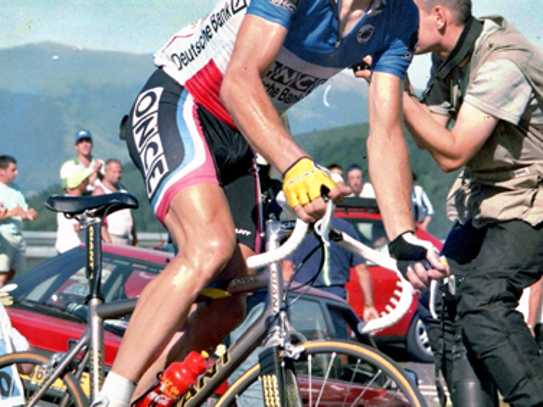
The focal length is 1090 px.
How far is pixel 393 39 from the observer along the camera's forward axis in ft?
13.1

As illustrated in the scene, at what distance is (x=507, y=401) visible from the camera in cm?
489

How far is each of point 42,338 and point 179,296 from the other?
297cm

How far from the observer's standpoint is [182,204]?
3.64 meters

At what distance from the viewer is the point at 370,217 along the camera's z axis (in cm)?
1245

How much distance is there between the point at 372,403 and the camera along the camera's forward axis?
3.56 metres

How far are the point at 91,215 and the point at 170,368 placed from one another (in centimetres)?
65

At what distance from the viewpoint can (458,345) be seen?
514 centimetres

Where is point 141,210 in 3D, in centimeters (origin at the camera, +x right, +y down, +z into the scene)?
(-212, 12, 1771)

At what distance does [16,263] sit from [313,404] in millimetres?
9679

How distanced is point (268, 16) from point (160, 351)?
1209 millimetres

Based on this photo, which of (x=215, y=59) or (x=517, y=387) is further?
(x=517, y=387)

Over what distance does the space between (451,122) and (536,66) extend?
65 centimetres

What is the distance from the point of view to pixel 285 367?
3.55 metres

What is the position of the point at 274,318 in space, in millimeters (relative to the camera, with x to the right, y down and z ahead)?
(9, 382, 3603)

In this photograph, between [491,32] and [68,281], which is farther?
[68,281]

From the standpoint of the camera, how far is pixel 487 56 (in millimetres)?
4927

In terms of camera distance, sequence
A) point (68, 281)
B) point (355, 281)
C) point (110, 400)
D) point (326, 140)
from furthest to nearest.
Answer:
point (326, 140) > point (355, 281) > point (68, 281) > point (110, 400)

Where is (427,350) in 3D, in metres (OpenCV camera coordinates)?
(1.67, 1.58, 11.80)

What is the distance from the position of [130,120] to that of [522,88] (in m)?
1.82

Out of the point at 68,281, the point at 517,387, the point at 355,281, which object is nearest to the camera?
the point at 517,387

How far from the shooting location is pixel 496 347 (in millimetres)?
4783

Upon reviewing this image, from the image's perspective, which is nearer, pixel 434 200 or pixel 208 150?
pixel 208 150
